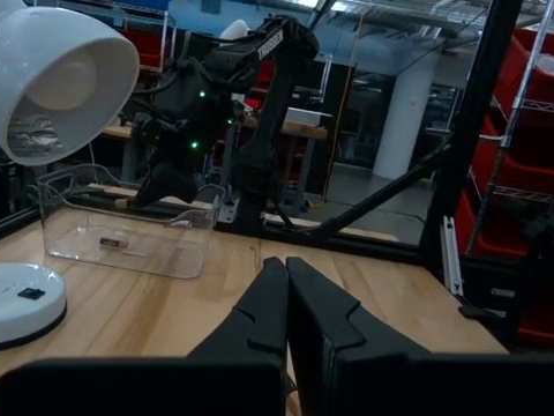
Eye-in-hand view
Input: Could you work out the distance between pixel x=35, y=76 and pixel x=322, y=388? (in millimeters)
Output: 264 millimeters
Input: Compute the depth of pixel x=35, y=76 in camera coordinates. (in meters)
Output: 0.233 meters
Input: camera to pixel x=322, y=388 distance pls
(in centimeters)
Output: 6.8 centimeters
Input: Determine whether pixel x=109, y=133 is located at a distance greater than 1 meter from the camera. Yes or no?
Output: yes
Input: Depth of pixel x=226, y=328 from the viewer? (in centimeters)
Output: 6.5 centimeters
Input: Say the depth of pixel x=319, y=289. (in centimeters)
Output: 8.3 centimeters
